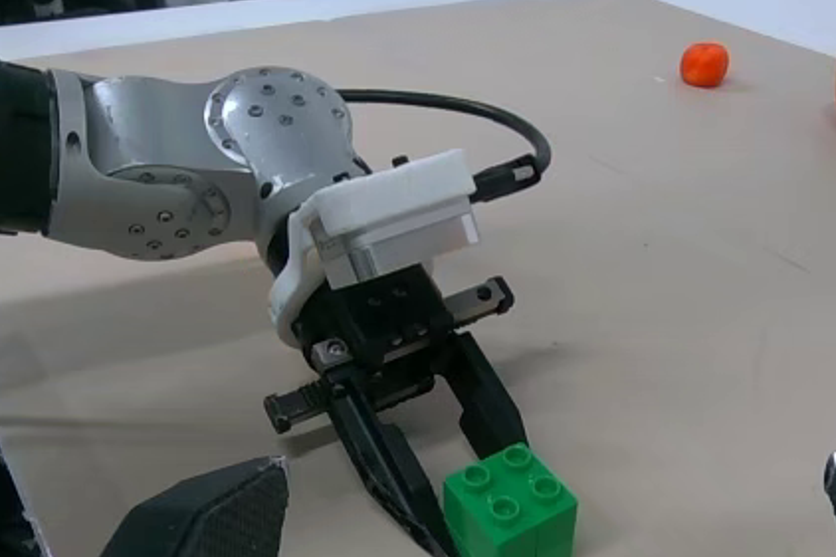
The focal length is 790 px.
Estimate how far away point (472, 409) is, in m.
0.292
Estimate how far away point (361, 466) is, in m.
0.269
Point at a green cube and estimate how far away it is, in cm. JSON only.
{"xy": [508, 510], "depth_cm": 23.4}
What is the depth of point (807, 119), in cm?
60.2
